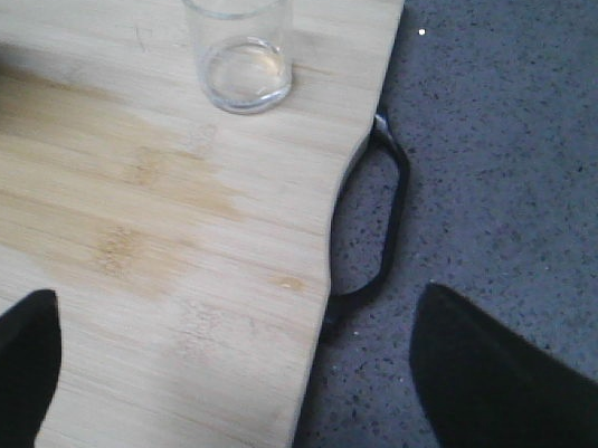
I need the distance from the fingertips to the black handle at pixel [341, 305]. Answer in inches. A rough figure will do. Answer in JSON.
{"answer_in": 4}
